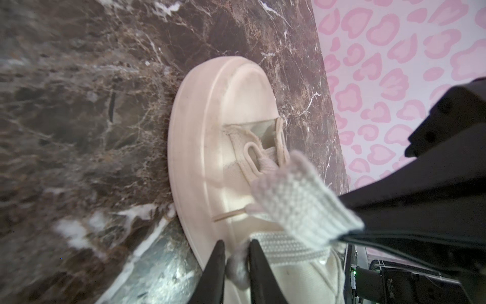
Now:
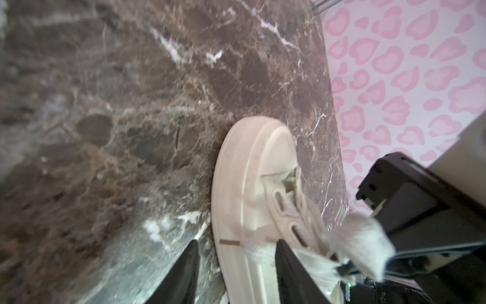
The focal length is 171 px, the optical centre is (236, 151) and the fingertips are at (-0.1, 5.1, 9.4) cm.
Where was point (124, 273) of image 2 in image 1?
[20, 301]
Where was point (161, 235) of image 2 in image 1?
[90, 240]
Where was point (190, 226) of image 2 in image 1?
[141, 224]
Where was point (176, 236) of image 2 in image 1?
[117, 239]
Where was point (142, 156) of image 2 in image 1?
[47, 129]
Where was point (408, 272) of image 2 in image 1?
[441, 265]
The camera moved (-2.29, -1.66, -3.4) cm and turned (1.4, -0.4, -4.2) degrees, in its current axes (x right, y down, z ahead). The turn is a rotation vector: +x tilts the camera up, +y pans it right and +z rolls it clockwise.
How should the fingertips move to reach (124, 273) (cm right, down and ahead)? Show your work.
Match in image 1: (20, 301)
Lens distortion: small
Corrected for the turn = (20, 301) rotated by (-1.4, 0.4, 4.2) degrees = (8, 291)
Parallax in x = 8 − 124 = -116 px
Pixels from centre = 8 − 236 = -228 px
Depth = (focal length × move right − pixels from centre × move ahead) ÷ parallax = (171 × (-2.29) − (-228) × (-3.4)) ÷ (-116) = (-391.59 − 775.2) ÷ (-116) = -1166.79 ÷ (-116) = 10.1 cm
Right of the camera ≈ -6.6 cm
Down from the camera ≈ 6.8 cm
From the fingertips = (right, down, depth) − fingertips = (-6.6, 6.8, 10.1) − (-0.1, 5.1, 9.4) = (-6.5, 1.7, 0.7) cm
Between the fingers? no
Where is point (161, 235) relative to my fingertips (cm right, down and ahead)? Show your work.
Match in image 1: (90, 240)
Lens distortion: small
Corrected for the turn = (90, 240) rotated by (-1.4, 0.4, 4.2) degrees = (84, 234)
Parallax in x = 84 − 161 = -77 px
Pixels from centre = 84 − 236 = -152 px
Depth = (focal length × move right − pixels from centre × move ahead) ÷ parallax = (171 × (-2.29) − (-152) × (-3.4)) ÷ (-77) = (-391.59 − 516.8) ÷ (-77) = -908.39 ÷ (-77) = 11.8 cm
Right of the camera ≈ -5.2 cm
Down from the camera ≈ 5.5 cm
From the fingertips = (right, down, depth) − fingertips = (-5.2, 5.5, 11.8) − (-0.1, 5.1, 9.4) = (-5.1, 0.4, 2.4) cm
Between the fingers? no
